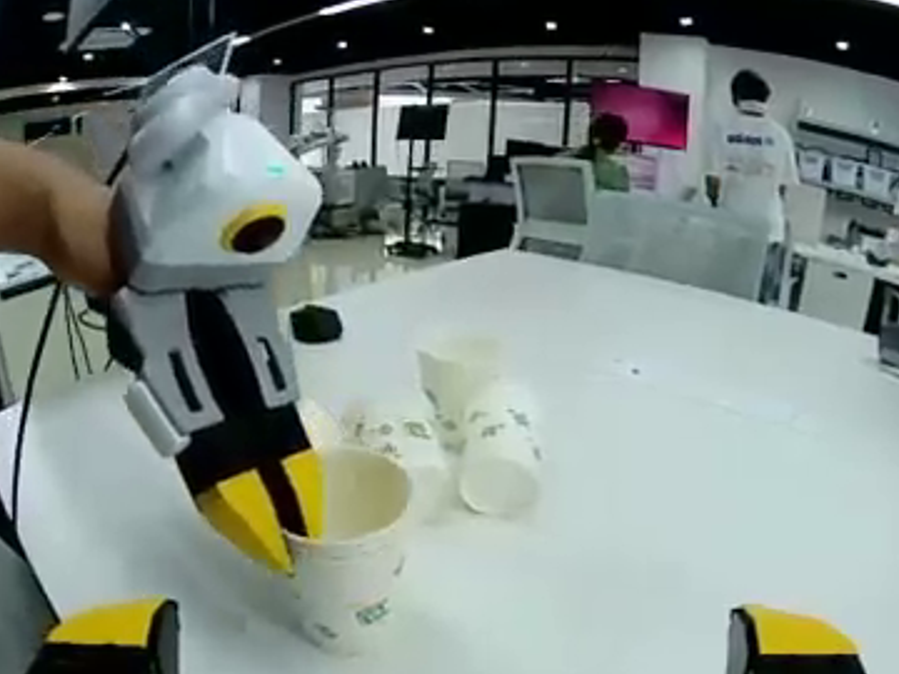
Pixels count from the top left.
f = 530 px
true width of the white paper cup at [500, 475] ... 5.0 centimetres.
